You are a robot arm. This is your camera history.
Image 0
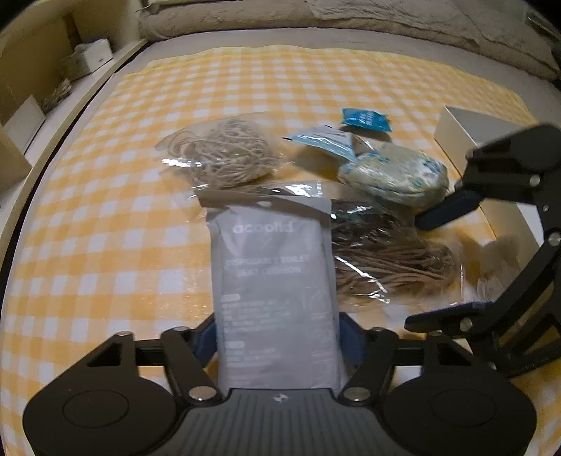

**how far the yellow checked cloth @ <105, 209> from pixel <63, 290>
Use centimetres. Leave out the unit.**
9

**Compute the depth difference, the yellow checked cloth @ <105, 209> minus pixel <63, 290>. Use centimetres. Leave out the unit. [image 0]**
4

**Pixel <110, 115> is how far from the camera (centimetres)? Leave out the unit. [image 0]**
31

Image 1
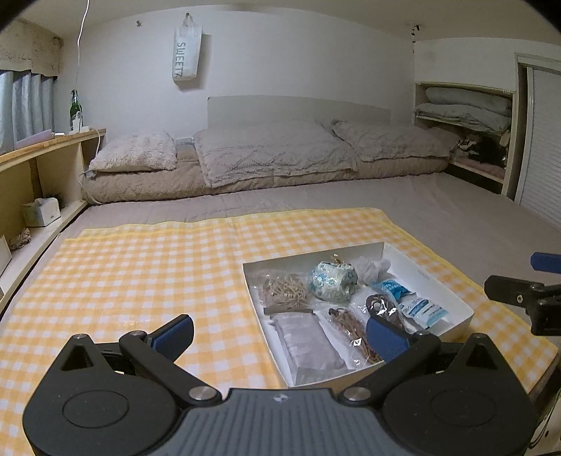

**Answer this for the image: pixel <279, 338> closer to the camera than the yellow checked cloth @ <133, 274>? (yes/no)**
yes

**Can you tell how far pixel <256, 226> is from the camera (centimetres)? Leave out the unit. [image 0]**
13

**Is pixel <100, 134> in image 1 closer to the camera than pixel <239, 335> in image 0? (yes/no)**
no

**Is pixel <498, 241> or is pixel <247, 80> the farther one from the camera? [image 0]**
pixel <247, 80>

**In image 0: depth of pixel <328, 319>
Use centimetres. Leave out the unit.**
12

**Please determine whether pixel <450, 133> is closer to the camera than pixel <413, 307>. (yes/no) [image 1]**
no

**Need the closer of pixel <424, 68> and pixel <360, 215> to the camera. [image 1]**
pixel <360, 215>

